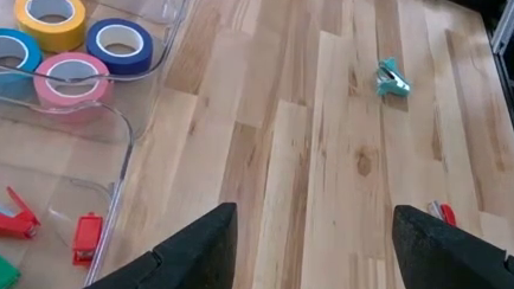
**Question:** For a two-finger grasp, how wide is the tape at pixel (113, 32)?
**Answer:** 6.1 centimeters

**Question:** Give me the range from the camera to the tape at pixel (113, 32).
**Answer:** 38.5 centimeters

